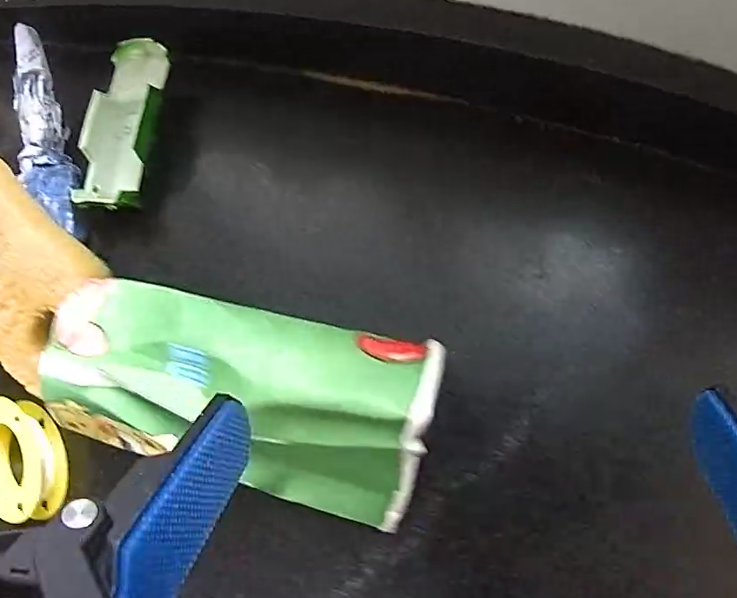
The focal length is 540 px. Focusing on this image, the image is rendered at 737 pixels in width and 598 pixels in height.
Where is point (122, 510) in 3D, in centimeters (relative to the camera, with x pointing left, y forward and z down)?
(4.2, 7.8, 3.5)

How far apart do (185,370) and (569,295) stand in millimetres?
130

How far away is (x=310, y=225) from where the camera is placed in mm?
207

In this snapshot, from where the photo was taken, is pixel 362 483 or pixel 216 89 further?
pixel 216 89

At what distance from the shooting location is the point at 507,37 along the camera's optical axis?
17.4 cm

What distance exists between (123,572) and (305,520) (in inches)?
4.81

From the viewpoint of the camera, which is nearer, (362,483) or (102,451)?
(362,483)

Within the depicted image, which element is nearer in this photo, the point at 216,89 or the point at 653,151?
the point at 653,151

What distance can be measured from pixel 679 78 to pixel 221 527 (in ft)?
0.771

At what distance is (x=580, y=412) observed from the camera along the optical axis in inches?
6.89

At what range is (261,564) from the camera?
0.181 m

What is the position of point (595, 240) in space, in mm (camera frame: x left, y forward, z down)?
(-83, 185, -21)

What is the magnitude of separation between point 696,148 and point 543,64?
0.070 metres

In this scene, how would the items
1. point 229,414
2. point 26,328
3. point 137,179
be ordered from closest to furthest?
point 229,414 < point 26,328 < point 137,179

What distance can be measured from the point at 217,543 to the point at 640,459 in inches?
6.20

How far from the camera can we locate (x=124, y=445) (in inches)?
7.61

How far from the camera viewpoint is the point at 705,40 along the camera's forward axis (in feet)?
0.495

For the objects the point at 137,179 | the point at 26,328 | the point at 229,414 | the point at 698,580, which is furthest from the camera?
the point at 137,179

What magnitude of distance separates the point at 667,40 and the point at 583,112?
0.044 m

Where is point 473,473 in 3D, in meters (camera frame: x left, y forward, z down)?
(-0.034, 0.178, 0.061)

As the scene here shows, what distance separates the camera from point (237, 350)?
0.477 feet

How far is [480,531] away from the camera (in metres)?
0.171

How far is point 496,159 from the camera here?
0.653ft
